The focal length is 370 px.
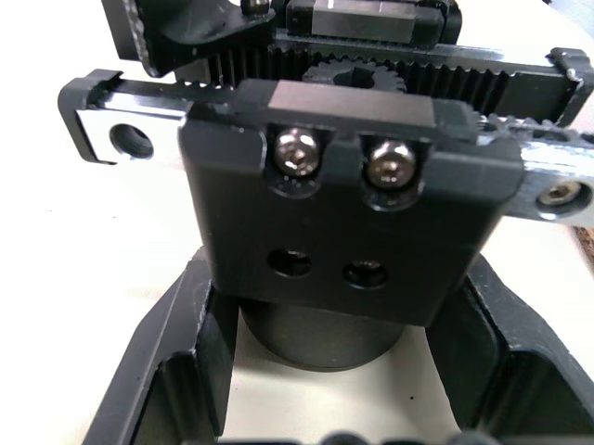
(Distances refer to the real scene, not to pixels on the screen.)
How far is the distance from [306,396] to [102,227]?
82 millimetres

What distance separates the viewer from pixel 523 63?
0.061 m

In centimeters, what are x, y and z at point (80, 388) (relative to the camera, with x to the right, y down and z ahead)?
(-5.0, 3.9, 8.3)

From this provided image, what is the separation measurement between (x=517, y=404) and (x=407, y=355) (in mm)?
32

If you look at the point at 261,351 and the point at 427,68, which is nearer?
the point at 427,68

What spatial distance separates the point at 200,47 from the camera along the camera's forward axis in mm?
56

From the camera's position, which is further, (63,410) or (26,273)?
(26,273)

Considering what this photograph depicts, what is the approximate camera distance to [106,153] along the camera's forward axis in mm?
59

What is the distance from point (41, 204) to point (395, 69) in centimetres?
12.3

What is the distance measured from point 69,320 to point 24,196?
60 millimetres

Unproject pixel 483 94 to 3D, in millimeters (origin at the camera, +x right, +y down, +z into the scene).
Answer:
(32, -22, 62)

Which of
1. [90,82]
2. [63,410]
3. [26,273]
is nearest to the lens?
[90,82]

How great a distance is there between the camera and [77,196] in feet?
0.418

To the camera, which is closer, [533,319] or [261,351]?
[533,319]

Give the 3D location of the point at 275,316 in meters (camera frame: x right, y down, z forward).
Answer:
(-0.004, 0.019, 0.072)

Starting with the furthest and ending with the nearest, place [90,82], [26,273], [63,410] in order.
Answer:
[26,273]
[63,410]
[90,82]

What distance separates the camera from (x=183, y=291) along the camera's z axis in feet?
0.220

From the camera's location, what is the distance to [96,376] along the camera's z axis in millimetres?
85

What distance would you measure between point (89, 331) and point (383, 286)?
0.079 metres

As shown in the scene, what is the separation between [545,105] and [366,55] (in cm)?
3.2

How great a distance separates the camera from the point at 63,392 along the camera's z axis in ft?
0.272

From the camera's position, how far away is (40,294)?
10.0cm

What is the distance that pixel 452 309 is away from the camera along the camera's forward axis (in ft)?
0.226
